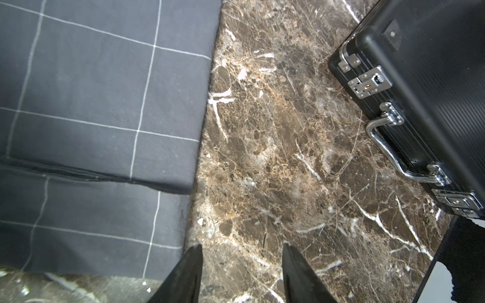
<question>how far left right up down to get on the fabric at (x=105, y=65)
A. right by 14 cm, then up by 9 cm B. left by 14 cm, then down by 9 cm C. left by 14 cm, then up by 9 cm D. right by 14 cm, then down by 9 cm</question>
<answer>C.</answer>
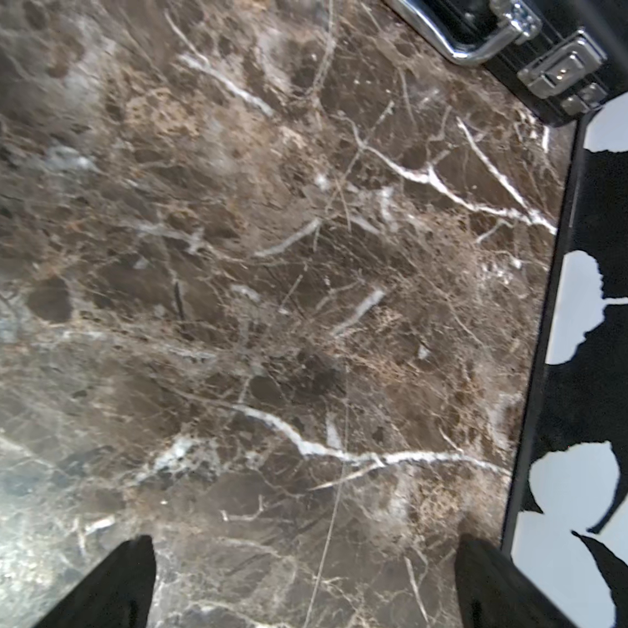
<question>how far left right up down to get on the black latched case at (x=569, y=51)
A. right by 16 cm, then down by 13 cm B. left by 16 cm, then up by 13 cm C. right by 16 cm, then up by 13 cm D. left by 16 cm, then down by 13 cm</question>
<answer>C.</answer>
